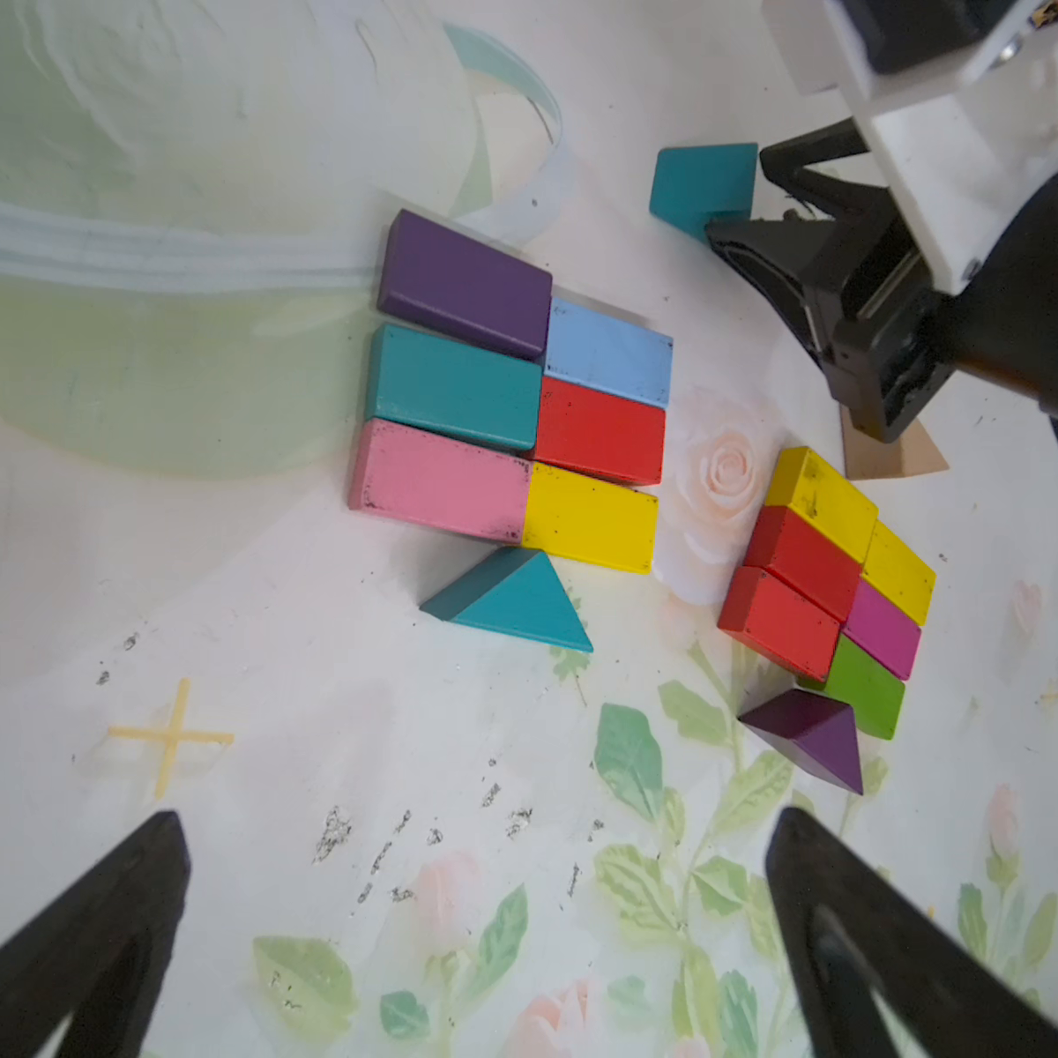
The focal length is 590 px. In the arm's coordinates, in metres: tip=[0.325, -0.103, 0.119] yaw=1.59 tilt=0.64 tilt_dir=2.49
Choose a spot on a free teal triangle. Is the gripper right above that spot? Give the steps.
Free teal triangle: pixel (506, 597)
Spot straight below the gripper: (343, 679)
Offset right in the image ≈ 0.047 m
Offset up in the image ≈ 0.026 m
Image right, in the arm's axes = (cos(yaw), sin(yaw)) = (cos(1.59), sin(1.59)) = (-0.019, 1.000)
Image up, in the arm's axes = (-sin(yaw), cos(yaw)) = (-1.000, -0.019)
Move = offset right * image right + offset up * image up = 0.047 * (-0.019, 1.000) + 0.026 * (-1.000, -0.019) = (-0.027, 0.047) m
Target = tip + move = (0.325, -0.103) + (-0.027, 0.047) = (0.298, -0.056) m
Length of the move = sqrt((-0.027)^2 + 0.047^2) = 0.054 m
Lined up (within 0.02 m)? 0.054 >= 0.02, so no
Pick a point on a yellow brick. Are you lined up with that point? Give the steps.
Yellow brick: pixel (588, 519)
Spot straight below the gripper: (343, 679)
Offset right in the image ≈ 0.089 m
Offset up in the image ≈ 0.049 m
Image right, in the arm's axes = (cos(yaw), sin(yaw)) = (cos(1.59), sin(1.59)) = (-0.019, 1.000)
Image up, in the arm's axes = (-sin(yaw), cos(yaw)) = (-1.000, -0.019)
Move = offset right * image right + offset up * image up = 0.089 * (-0.019, 1.000) + 0.049 * (-1.000, -0.019) = (-0.051, 0.088) m
Target = tip + move = (0.325, -0.103) + (-0.051, 0.088) = (0.274, -0.015) m
Length of the move = sqrt((-0.051)^2 + 0.088^2) = 0.102 m
Lined up (within 0.02 m)? 0.102 >= 0.02, so no
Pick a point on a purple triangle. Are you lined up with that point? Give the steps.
Purple triangle: pixel (806, 725)
Spot straight below the gripper: (343, 679)
Offset right in the image ≈ 0.196 m
Offset up in the image ≈ -0.035 m
Image right, in the arm's axes = (cos(yaw), sin(yaw)) = (cos(1.59), sin(1.59)) = (-0.019, 1.000)
Image up, in the arm's axes = (-sin(yaw), cos(yaw)) = (-1.000, -0.019)
Move = offset right * image right + offset up * image up = 0.196 * (-0.019, 1.000) + (-0.035) * (-1.000, -0.019) = (0.031, 0.197) m
Target = tip + move = (0.325, -0.103) + (0.031, 0.197) = (0.356, 0.094) m
Length of the move = sqrt(0.031^2 + 0.197^2) = 0.199 m
Lined up (within 0.02 m)? 0.199 >= 0.02, so no
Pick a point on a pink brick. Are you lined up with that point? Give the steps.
Pink brick: pixel (424, 479)
Spot straight below the gripper: (343, 679)
Offset right in the image ≈ 0.023 m
Offset up in the image ≈ 0.062 m
Image right, in the arm's axes = (cos(yaw), sin(yaw)) = (cos(1.59), sin(1.59)) = (-0.019, 1.000)
Image up, in the arm's axes = (-sin(yaw), cos(yaw)) = (-1.000, -0.019)
Move = offset right * image right + offset up * image up = 0.023 * (-0.019, 1.000) + 0.062 * (-1.000, -0.019) = (-0.062, 0.022) m
Target = tip + move = (0.325, -0.103) + (-0.062, 0.022) = (0.263, -0.081) m
Length of the move = sqrt((-0.062)^2 + 0.022^2) = 0.066 m
Lined up (within 0.02 m)? 0.066 >= 0.02, so no
